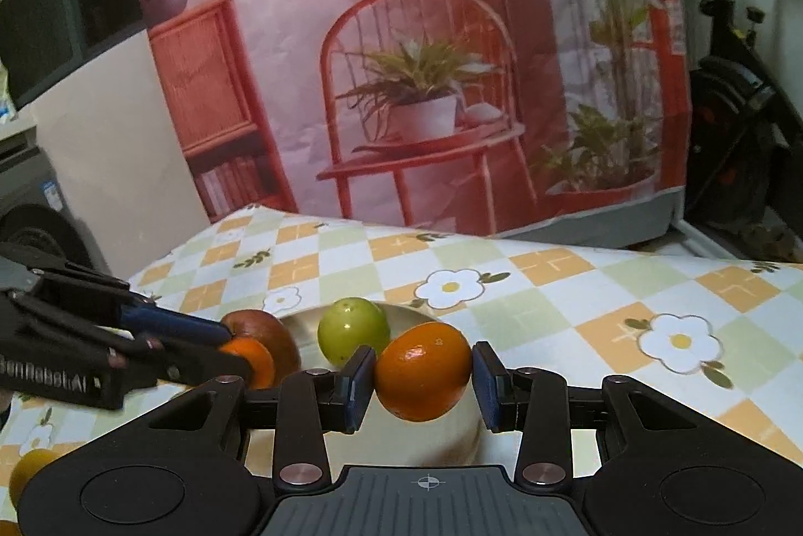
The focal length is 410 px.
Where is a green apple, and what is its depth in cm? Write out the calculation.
Position in the image: (352, 322)
Edge pixels: (317, 340), (386, 318)
Apparent size = sqrt((386 - 317)^2 + (340 - 318)^2) = 72 px
Physical size: about 4.5 cm
Distance = focal length * physical size / apparent size = 410 * 4.5 / 72 = 25.6 cm
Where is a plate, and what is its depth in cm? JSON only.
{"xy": [385, 439], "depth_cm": 20.3}
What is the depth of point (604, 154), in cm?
93.3
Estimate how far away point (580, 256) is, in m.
0.330
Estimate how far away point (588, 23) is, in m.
0.778
